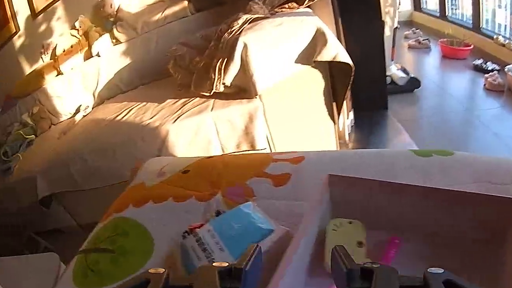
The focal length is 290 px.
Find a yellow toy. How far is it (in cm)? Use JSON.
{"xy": [346, 235], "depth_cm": 27.3}
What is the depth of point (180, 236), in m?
0.355
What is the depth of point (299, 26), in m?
0.752
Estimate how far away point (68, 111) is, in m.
1.380
